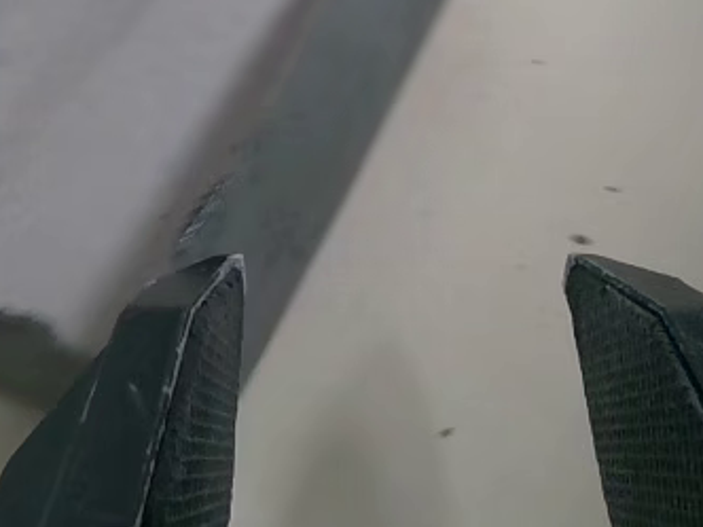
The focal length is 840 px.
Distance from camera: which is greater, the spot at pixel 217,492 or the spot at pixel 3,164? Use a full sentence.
Checking the spot at pixel 217,492 against the spot at pixel 3,164, the farther from the camera turns out to be the spot at pixel 3,164.
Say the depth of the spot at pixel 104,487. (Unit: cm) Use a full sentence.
In camera coordinates, the spot at pixel 104,487 has a depth of 6.3 cm.
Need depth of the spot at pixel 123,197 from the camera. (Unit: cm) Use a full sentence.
The camera depth at the spot at pixel 123,197 is 14.3 cm.
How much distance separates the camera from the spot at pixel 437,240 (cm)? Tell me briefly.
The spot at pixel 437,240 sits 14.0 cm from the camera.
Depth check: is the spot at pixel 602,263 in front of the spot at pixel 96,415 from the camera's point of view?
No.
